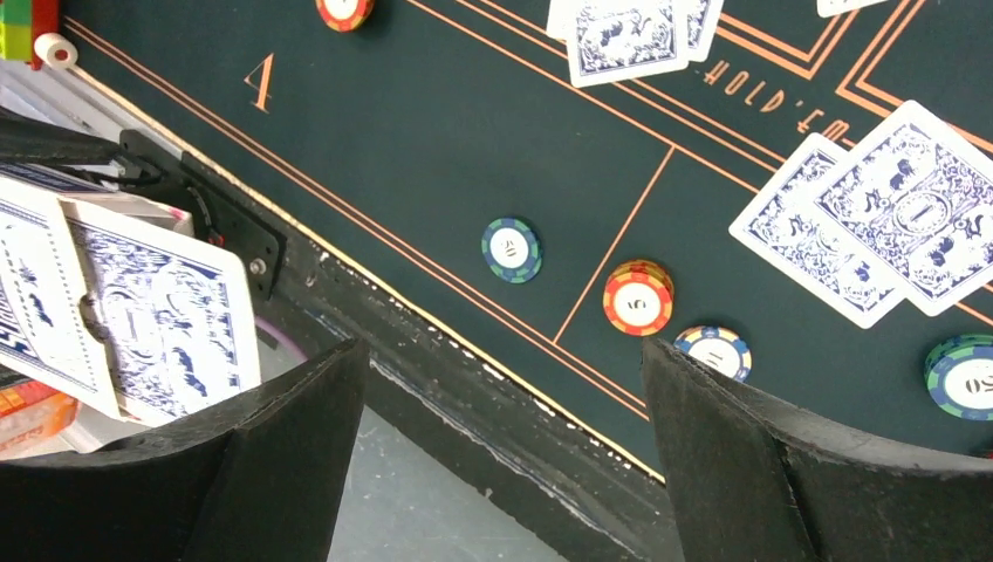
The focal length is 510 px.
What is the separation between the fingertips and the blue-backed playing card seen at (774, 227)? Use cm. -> 19.7
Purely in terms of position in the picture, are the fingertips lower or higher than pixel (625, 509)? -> higher
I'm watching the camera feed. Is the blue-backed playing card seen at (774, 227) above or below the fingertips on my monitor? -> above
